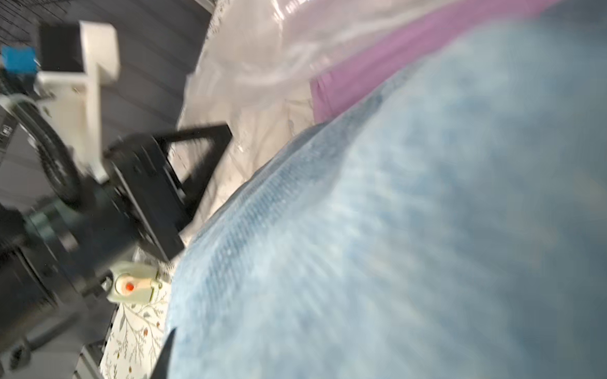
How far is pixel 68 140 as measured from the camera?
0.18 metres

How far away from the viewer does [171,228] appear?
18.7 centimetres

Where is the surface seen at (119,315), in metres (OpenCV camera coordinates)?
(-0.320, 0.204, 0.570)

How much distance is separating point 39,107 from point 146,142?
2.60 inches

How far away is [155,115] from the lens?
647 mm

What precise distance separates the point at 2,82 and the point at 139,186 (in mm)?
90

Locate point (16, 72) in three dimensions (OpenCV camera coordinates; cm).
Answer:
(-15.9, -6.0, 15.9)

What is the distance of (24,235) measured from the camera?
0.494ft

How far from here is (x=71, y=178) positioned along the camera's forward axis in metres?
0.16

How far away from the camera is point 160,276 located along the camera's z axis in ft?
1.73

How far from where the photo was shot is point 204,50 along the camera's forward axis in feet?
2.20

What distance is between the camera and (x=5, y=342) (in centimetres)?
14.9

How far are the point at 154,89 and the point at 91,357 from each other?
47.6 centimetres

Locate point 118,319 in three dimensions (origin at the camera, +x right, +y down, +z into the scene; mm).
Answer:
(-318, 209, 566)

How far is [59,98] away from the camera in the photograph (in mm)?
173
